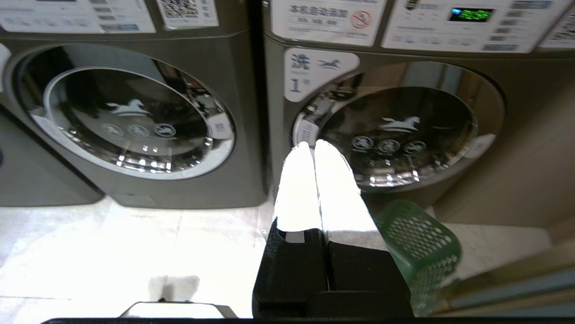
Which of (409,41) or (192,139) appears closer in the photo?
(409,41)

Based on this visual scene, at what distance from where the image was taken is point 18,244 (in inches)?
46.28

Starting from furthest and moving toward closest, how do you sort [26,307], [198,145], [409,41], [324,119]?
[26,307], [198,145], [324,119], [409,41]

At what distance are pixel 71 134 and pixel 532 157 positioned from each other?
4.291 feet

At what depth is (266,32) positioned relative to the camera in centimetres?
56.9

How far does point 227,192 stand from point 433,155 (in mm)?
737

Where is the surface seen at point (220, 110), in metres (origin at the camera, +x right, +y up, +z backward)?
(-0.179, 0.133, -0.751)

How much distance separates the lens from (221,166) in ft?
3.205

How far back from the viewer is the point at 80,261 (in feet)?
3.763

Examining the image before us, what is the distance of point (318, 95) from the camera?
26.21 inches

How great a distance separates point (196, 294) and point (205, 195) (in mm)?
373

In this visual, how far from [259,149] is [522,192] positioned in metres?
0.916

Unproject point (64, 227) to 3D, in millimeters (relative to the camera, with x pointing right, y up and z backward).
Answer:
(-955, -276, -1215)

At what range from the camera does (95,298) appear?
3.528 feet

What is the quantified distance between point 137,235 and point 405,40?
3.964ft

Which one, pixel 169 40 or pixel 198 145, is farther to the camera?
pixel 198 145

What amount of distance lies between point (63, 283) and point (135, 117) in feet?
2.653

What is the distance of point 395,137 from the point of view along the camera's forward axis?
30.83 inches

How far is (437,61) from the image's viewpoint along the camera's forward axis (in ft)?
1.867

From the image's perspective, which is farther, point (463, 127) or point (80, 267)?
point (80, 267)

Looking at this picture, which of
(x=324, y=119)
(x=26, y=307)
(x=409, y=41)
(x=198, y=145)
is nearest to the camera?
(x=409, y=41)

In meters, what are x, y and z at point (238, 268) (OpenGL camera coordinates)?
(-0.206, -0.418, -1.146)

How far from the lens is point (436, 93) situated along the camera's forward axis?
649 mm
